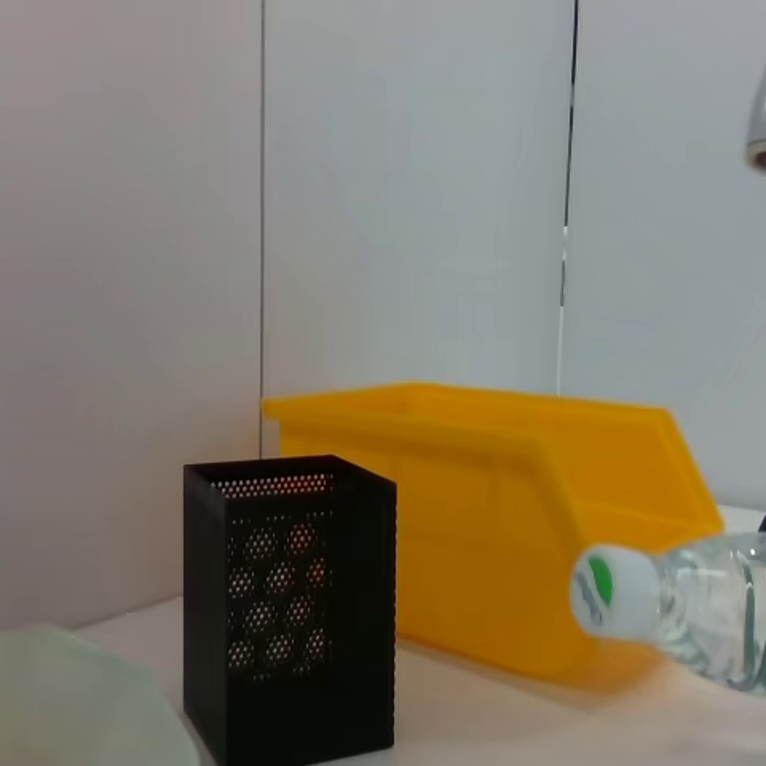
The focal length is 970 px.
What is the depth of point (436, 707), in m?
0.429
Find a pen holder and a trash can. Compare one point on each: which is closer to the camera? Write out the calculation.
Pen holder: pixel (289, 623), depth ≈ 36.9 cm
Trash can: pixel (509, 543), depth ≈ 44.9 cm
Comparison: 36.9 < 44.9
Closer to the camera: pen holder
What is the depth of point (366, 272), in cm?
67.9
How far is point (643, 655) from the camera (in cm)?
49.4
